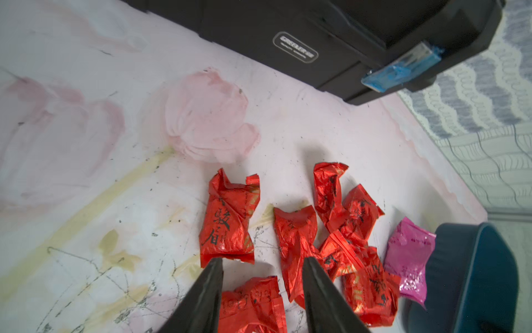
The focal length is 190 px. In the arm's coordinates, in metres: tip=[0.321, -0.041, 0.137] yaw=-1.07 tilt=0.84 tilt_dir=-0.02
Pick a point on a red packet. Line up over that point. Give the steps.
Red packet: at (233, 199)
Going straight down, the gripper lands at: (214, 241)
Offset right in the image ≈ 0.016 m
Offset up in the image ≈ 0.037 m
Image right, in the arm's axes = (cos(yaw), sin(yaw)) = (cos(-1.07), sin(-1.07)) = (0.480, -0.877)
Image up, in the arm's axes = (-sin(yaw), cos(yaw)) = (0.877, 0.480)
Move = offset right × image right + offset up × image up = 0.016 × (0.480, -0.877) + 0.037 × (0.877, 0.480) = (0.040, 0.004) m
Target = tip + move = (0.321, -0.041) + (0.040, 0.004) = (0.361, -0.037) m
Length of the move = √(0.040² + 0.004²) = 0.040 m
Already lined up (within 0.02 m)? 0.040 ≥ 0.02, so no
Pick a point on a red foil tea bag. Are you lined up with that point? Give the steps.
Red foil tea bag: at (370, 286)
Going straight down, the gripper lands at: (214, 241)
Offset right in the image ≈ 0.222 m
Offset up in the image ≈ -0.070 m
Image right, in the arm's axes = (cos(yaw), sin(yaw)) = (cos(-1.07), sin(-1.07)) = (0.480, -0.877)
Image up, in the arm's axes = (-sin(yaw), cos(yaw)) = (0.877, 0.480)
Move = offset right × image right + offset up × image up = 0.222 × (0.480, -0.877) + (-0.070) × (0.877, 0.480) = (0.045, -0.228) m
Target = tip + move = (0.321, -0.041) + (0.045, -0.228) = (0.366, -0.269) m
Length of the move = √(0.045² + (-0.228)²) = 0.232 m
Lined up (within 0.02 m)? 0.232 ≥ 0.02, so no
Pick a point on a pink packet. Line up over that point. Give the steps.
Pink packet: at (411, 242)
Going straight down, the gripper lands at: (214, 241)
Offset right in the image ≈ 0.336 m
Offset up in the image ≈ -0.024 m
Image right, in the arm's axes = (cos(yaw), sin(yaw)) = (cos(-1.07), sin(-1.07)) = (0.480, -0.877)
Image up, in the arm's axes = (-sin(yaw), cos(yaw)) = (0.877, 0.480)
Move = offset right × image right + offset up × image up = 0.336 × (0.480, -0.877) + (-0.024) × (0.877, 0.480) = (0.140, -0.306) m
Target = tip + move = (0.321, -0.041) + (0.140, -0.306) = (0.461, -0.347) m
Length of the move = √(0.140² + (-0.306)²) = 0.337 m
Already lined up (within 0.02 m)? 0.337 ≥ 0.02, so no
